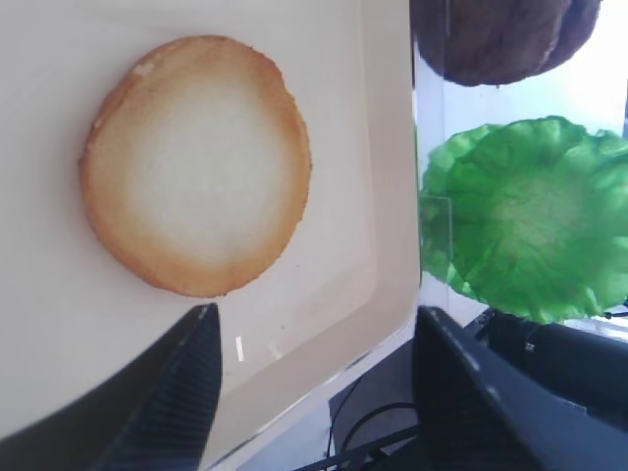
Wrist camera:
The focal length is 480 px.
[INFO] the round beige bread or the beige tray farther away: beige tray
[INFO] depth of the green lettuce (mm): 276
